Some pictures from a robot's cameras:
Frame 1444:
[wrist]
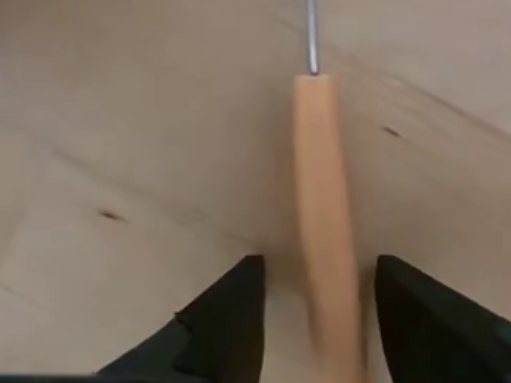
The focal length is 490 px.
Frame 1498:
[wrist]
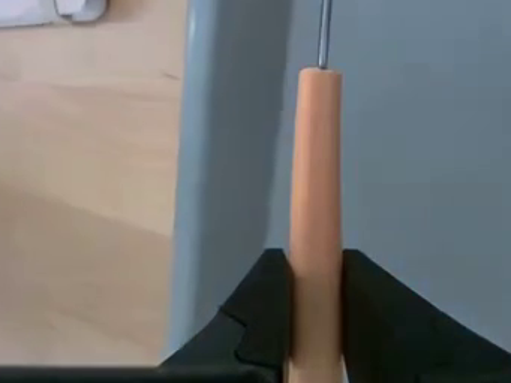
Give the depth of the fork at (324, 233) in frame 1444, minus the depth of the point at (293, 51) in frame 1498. -4.3 centimeters
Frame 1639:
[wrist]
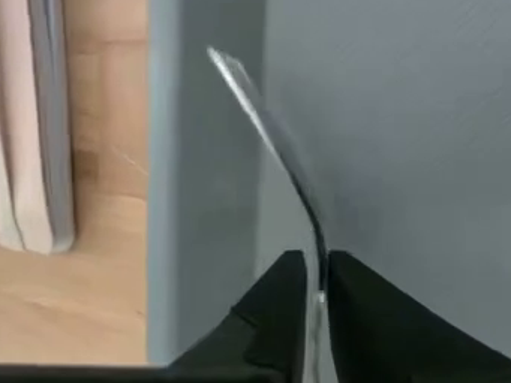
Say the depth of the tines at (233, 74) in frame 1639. 12.0 centimeters
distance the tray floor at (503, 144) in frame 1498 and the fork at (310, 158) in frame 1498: 5.1 centimeters
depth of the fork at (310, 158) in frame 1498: 9.8 centimeters
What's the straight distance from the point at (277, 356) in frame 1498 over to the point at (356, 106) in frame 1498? 8.5 centimeters
